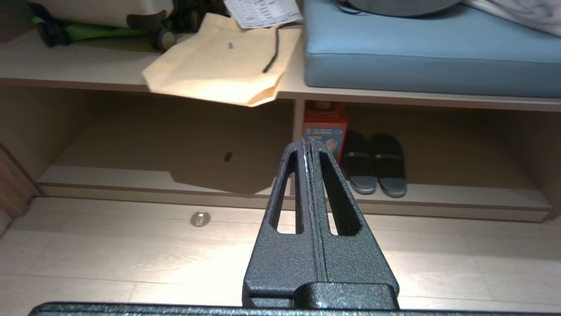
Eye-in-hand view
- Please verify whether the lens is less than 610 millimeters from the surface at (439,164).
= No.
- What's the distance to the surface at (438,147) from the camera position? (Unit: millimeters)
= 1029
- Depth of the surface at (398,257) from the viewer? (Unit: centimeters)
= 80.7
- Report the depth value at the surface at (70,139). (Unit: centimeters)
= 99.3
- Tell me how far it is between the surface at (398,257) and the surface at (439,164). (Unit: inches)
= 14.6
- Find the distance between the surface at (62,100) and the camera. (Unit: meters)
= 0.944
